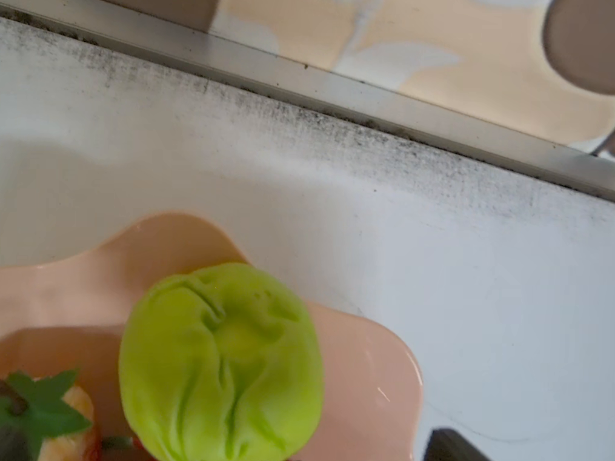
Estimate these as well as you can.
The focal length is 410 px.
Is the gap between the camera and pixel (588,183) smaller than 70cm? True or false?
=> True.
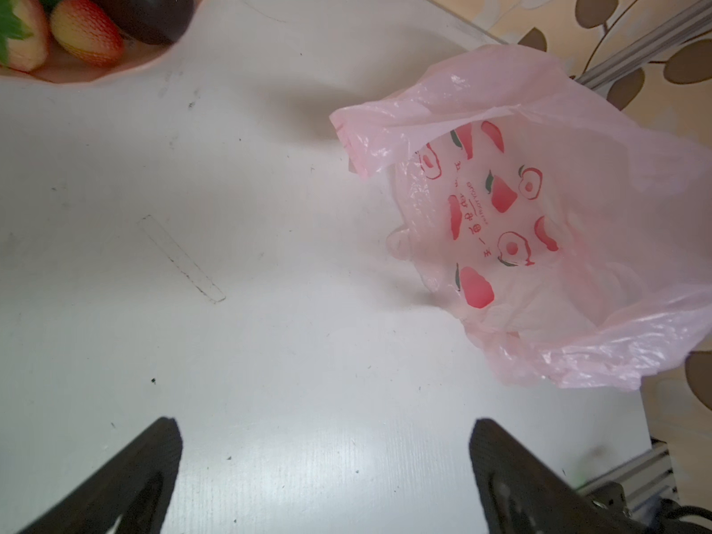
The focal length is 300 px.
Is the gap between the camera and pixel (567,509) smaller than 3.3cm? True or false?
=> False.
